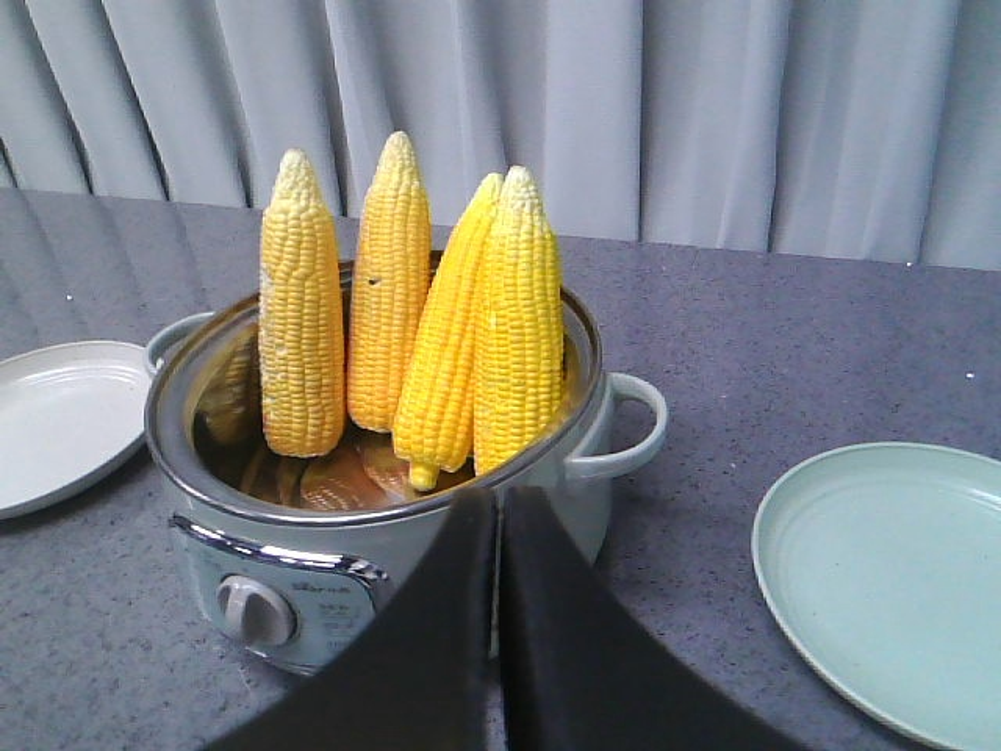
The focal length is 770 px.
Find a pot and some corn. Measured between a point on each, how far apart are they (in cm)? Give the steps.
Pot: pixel (290, 574), depth ≈ 32.7 cm
Corn: pixel (301, 337), depth ≈ 43.9 cm
Difference in the image plane ≈ 10.5 cm
Depth difference = 43.9 - 32.7 = 11.2 cm
Straight-line distance = √(difference in the image plane² + depth difference²) = √(10.5² + 11.2²) = 15.4 cm
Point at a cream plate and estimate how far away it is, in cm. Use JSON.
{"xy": [71, 398], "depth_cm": 62.2}
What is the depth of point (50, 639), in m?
0.444
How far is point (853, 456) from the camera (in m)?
0.476
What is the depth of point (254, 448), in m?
0.462
